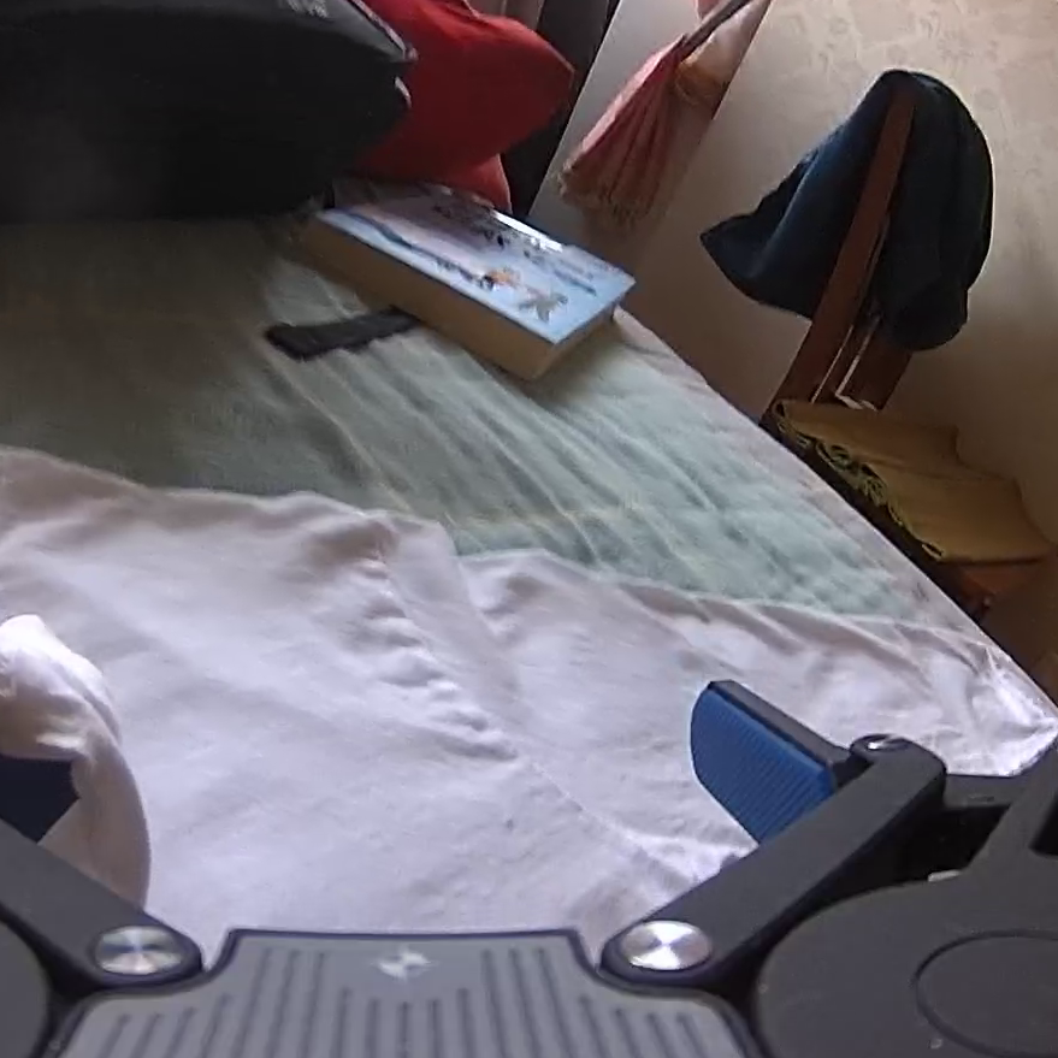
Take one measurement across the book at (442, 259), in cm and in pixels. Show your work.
Actual span ~ 19.8 cm
Endpoints: (335, 205), (590, 333)
Span in the image = sqrt((590 - 335)**2 + (333 - 205)**2) = 285 px
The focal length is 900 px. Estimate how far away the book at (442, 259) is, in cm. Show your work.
Distance = focal length * actual span / span in the image = 900 * 19.8 / 285 = 62.5 cm
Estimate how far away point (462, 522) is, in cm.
36.8
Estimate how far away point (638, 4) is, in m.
1.882
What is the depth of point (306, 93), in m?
0.453
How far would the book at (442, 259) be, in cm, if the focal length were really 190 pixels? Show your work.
Distance = focal length * actual span / span in the image = 190 * 19.8 / 285 = 13.2 cm
